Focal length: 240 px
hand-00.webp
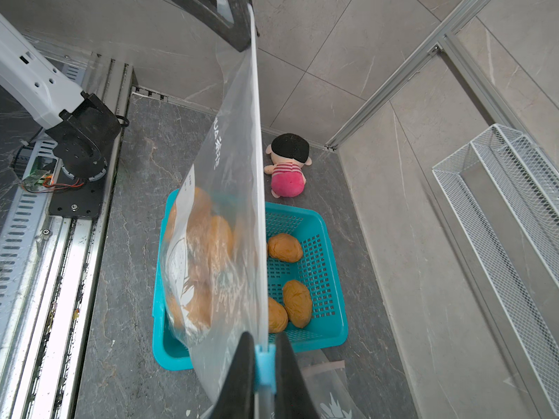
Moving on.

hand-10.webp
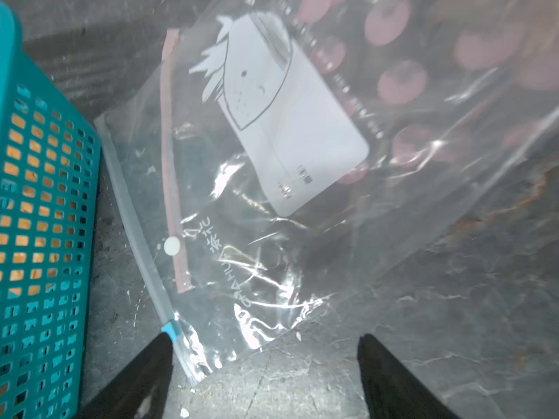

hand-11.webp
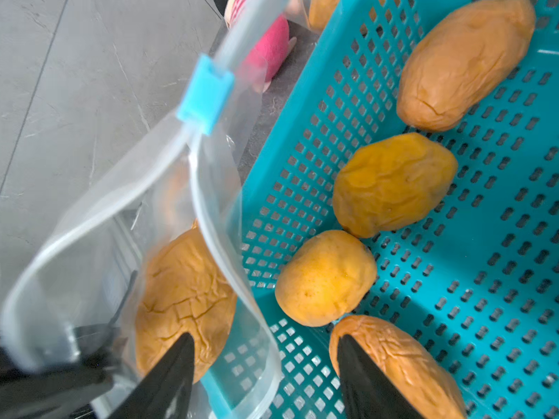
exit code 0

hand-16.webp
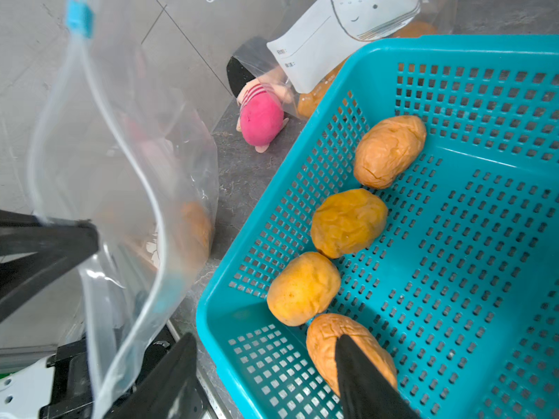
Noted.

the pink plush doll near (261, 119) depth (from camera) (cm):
38.0
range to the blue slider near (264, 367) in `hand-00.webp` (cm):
7.3
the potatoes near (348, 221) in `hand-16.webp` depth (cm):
25.3
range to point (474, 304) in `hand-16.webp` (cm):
22.8
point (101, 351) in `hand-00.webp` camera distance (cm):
34.5
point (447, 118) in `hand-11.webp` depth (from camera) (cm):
17.6
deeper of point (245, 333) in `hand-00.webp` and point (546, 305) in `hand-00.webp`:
point (546, 305) in `hand-00.webp`
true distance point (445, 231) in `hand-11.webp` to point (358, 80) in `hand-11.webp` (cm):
13.0
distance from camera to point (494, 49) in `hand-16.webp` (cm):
19.2
